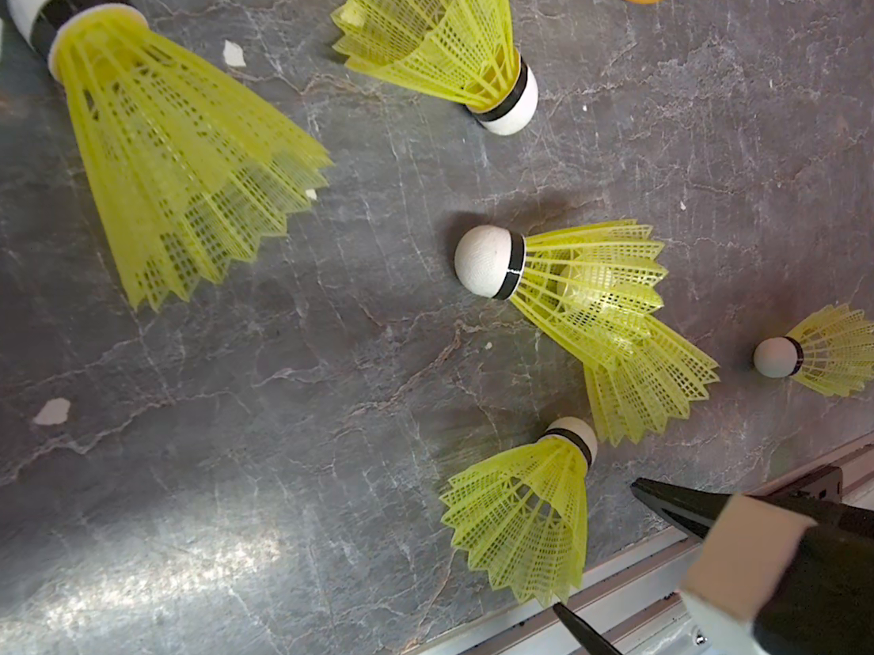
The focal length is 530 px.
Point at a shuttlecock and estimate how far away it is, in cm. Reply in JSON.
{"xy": [435, 51], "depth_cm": 16.5}
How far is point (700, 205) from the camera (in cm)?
33.4
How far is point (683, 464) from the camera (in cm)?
34.4
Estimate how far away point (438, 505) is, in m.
0.230
